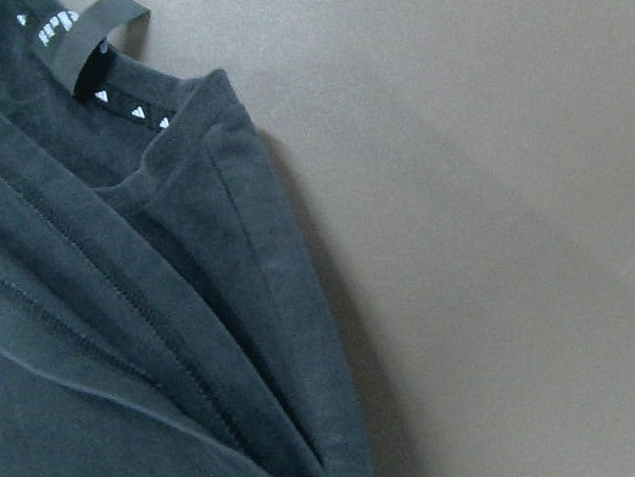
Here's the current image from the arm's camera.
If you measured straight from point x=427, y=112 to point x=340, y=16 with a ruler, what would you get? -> 5.4cm
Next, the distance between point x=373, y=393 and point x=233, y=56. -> 14.9cm
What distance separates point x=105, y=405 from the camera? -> 22.7cm
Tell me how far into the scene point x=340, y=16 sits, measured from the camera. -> 23.1cm
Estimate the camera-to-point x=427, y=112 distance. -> 22.2cm
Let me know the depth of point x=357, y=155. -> 22.5cm
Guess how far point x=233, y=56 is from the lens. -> 23.8cm
